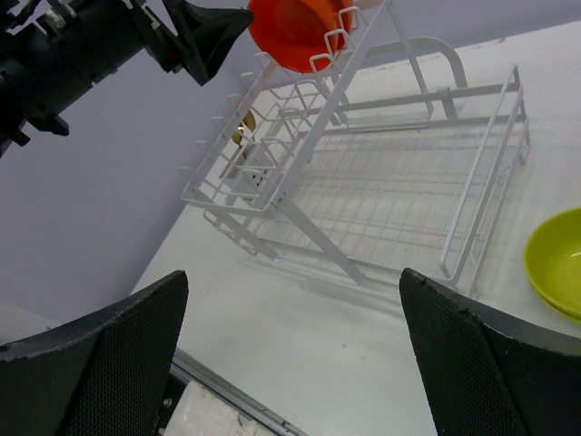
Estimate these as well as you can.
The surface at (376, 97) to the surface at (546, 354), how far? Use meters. 0.723 m
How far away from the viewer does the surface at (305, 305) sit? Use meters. 0.537 m
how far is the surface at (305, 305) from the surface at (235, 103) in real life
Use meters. 0.721 m
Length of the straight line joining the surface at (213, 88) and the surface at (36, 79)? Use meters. 0.785 m
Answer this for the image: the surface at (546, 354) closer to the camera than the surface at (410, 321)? yes
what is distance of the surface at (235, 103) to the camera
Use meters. 1.043 m
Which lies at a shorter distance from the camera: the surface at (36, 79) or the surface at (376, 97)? the surface at (36, 79)
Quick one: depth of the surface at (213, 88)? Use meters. 0.997 m
